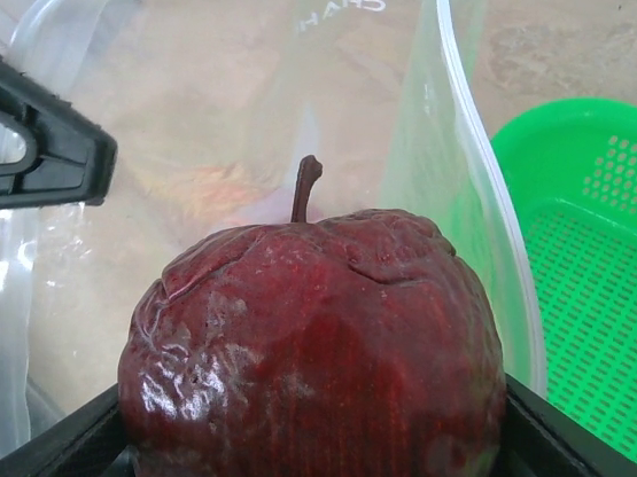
Q: quick q: pixel (420,251) under 3 centimeters from the cam? (yes/no)
A: no
Q: Estimate the depth separation of pixel (544,133) relative to pixel (179,354). (in centimeters)
A: roughly 24.8 centimeters
Q: Of pixel (287,186) and pixel (253,17), which lies nearer to the camera?
A: pixel (287,186)
Q: Between pixel (362,221) and pixel (287,186), how far is it, in centimeters?
A: roughly 38.3 centimeters
Q: Can you tell if pixel (319,461) is more than 10 centimeters away from the camera? (yes/no)
A: no
Q: Is pixel (362,221) less than 6 centimeters out from the lens? (yes/no)
A: no
